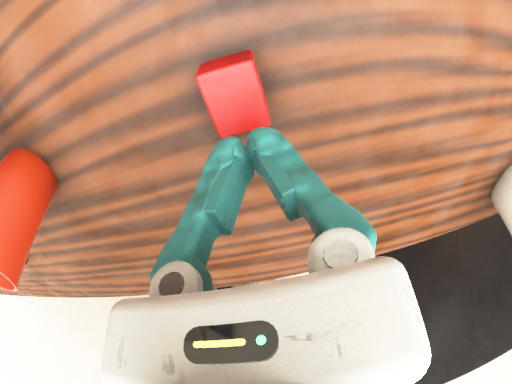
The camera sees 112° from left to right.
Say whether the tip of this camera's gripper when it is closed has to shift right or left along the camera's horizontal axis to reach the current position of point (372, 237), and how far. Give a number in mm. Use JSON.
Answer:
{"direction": "right", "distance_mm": 35}

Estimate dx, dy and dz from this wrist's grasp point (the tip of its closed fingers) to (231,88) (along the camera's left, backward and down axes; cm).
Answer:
(0.9, 0.0, -3.1)

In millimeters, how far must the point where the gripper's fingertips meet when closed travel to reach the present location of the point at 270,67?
53

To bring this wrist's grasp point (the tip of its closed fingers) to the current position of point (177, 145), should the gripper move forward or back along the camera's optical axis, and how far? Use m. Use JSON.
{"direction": "forward", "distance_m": 0.049}

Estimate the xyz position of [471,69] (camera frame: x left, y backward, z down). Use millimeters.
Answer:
(-154, -127, -88)

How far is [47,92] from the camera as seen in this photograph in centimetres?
12.7

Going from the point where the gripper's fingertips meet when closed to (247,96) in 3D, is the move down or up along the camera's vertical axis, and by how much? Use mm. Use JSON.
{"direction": "up", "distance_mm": 28}

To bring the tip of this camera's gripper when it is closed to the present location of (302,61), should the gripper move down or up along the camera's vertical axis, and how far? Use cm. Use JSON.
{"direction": "up", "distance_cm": 5.4}

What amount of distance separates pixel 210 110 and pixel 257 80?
0.095ft

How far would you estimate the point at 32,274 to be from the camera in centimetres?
33.4

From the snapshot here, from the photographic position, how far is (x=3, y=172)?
131 mm

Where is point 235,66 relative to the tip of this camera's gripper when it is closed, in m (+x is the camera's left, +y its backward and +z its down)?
(0.007, 0.008, -0.039)

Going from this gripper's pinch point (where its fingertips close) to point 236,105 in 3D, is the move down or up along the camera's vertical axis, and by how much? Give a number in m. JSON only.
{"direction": "up", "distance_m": 0.024}

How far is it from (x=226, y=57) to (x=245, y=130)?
0.04 meters

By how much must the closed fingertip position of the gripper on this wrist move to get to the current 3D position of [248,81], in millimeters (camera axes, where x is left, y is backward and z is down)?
(1, 2, -34)

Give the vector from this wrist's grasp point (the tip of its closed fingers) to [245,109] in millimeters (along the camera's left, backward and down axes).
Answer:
(3, -9, -23)

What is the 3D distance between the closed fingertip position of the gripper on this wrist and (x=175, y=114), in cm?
6.4

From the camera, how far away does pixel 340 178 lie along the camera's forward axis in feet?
0.66

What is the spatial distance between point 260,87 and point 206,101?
28 millimetres

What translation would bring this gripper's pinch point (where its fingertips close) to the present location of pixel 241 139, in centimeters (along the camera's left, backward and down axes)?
(0.7, -4.9, -1.5)
